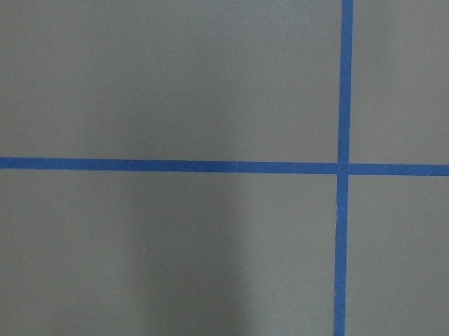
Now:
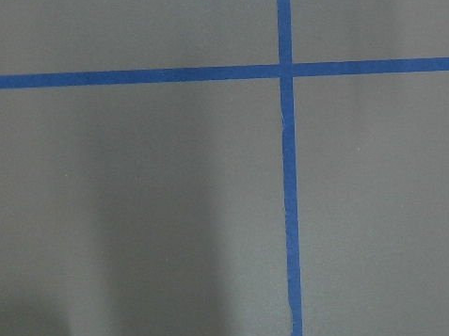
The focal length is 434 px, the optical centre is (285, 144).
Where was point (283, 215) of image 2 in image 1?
[333, 296]
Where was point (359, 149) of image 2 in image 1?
[403, 241]
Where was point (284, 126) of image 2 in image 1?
[338, 217]
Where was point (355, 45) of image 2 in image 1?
[404, 150]
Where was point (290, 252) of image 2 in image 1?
[337, 330]
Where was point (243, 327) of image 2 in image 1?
out of view
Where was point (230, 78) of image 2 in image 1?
[294, 172]
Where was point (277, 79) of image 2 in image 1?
[334, 175]
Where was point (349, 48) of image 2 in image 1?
[399, 153]
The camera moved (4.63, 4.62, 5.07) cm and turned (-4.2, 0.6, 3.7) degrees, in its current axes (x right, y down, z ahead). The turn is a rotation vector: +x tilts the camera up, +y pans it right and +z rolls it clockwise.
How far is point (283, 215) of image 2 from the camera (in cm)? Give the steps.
Same point in image 1: (333, 296)
Lens distortion: small
Corrected for the turn = (333, 296) rotated by (4.2, -0.6, -3.7) degrees = (336, 258)
Shift in x = 336 − 283 = 53 px
Pixels from centre = 336 − 285 = 51 px
Depth = (focal length × move right − pixels from centre × move ahead) ÷ shift = (434 × 4.63 − 51 × 5.07) ÷ 53 = (2009.42 − 258.57) ÷ 53 = 1750.85 ÷ 53 = 33.0 cm
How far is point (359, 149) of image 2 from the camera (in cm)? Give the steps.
Same point in image 1: (403, 241)
Lens distortion: small
Corrected for the turn = (403, 241) rotated by (4.2, -0.6, -3.7) degrees = (402, 200)
Shift in y = 200 − 149 = 51 px
Pixels from centre = 200 − 144 = 56 px
Depth = (focal length × move down − pixels from centre × move ahead) ÷ shift = (434 × 4.62 − 56 × 5.07) ÷ 51 = (2005.08 − 283.92) ÷ 51 = 1721.16 ÷ 51 = 33.7 cm
